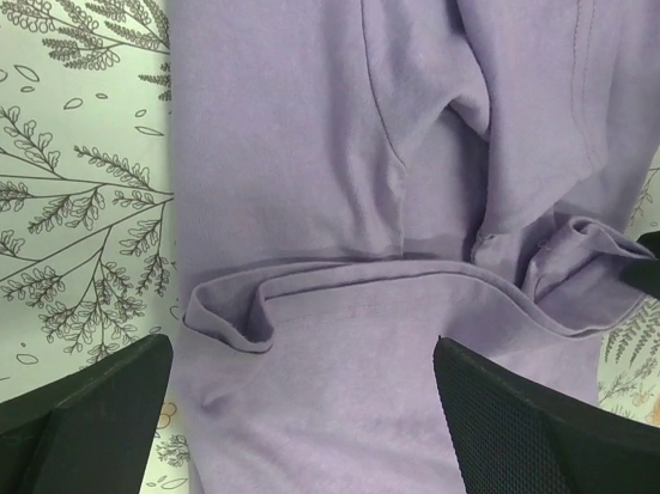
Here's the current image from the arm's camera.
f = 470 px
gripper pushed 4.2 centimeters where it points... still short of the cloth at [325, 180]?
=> yes
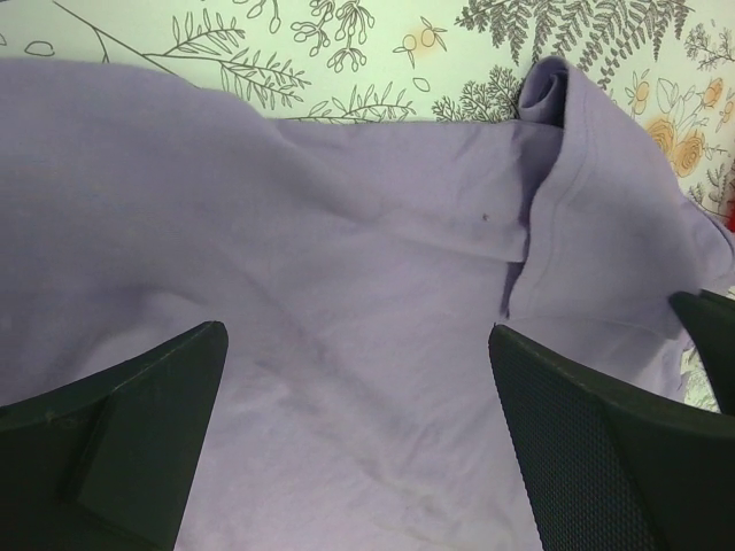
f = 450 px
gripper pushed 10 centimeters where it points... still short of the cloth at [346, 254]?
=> no
